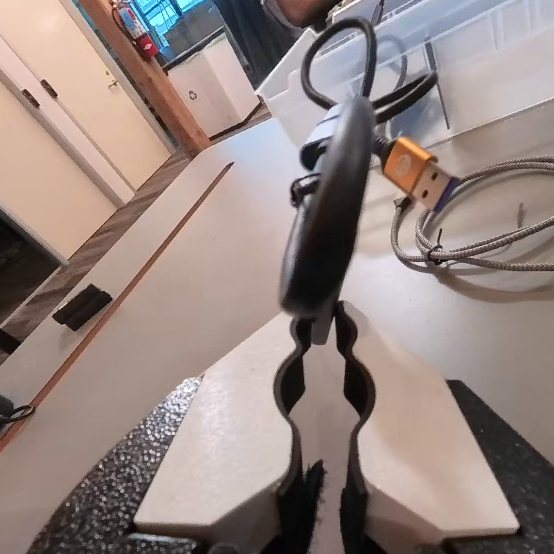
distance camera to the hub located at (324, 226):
0.09 m.
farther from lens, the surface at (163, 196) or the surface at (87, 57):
The surface at (87, 57).
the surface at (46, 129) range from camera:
4.32 m.
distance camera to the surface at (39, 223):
4.00 m.
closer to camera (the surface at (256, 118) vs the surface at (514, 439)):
The surface at (514, 439).
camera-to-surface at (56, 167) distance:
4.28 m.
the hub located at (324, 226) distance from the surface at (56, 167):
4.76 m.
